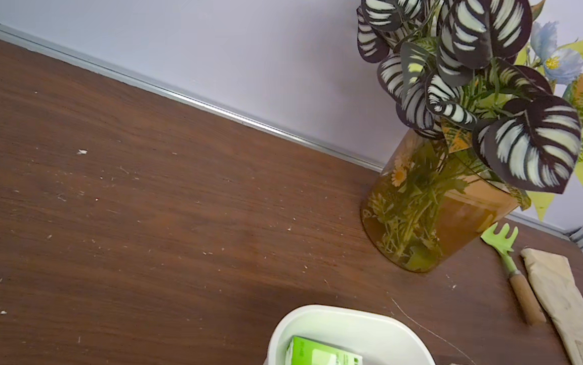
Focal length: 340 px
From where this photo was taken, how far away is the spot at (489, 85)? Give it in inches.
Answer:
11.4in
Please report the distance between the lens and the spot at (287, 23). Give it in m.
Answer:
0.478m
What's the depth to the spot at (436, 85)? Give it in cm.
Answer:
29.6cm
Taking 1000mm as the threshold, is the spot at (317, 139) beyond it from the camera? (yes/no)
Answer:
No
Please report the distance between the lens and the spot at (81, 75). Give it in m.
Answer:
0.482m
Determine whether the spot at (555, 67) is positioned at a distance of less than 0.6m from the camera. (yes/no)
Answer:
Yes
